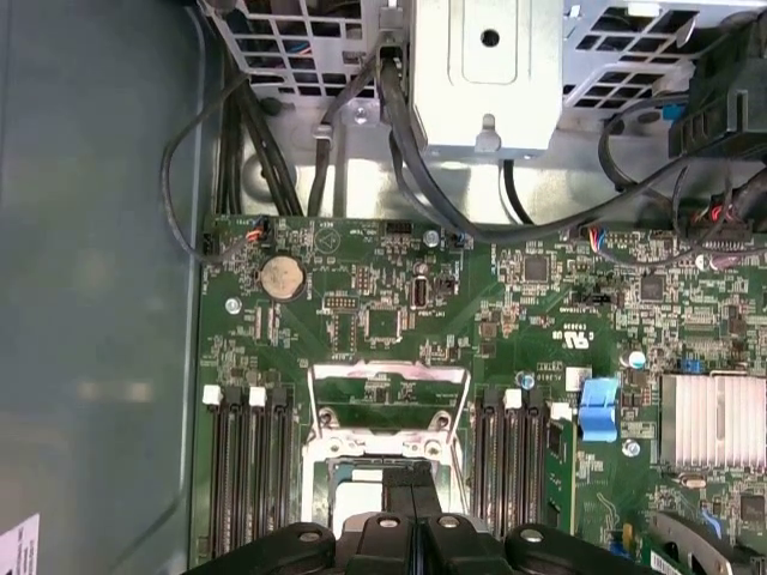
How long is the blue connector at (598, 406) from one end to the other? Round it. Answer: 3 cm.
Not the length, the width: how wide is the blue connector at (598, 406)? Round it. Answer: 2 cm.
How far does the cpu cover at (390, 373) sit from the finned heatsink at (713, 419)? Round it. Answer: 15 cm.
